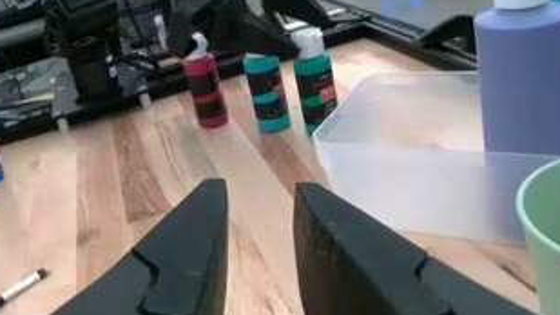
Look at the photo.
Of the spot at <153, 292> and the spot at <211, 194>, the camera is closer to the spot at <153, 292>.
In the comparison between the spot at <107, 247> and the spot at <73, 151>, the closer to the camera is the spot at <107, 247>.
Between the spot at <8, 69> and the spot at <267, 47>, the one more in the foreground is the spot at <267, 47>.
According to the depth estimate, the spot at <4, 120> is 72 centimeters from the camera.
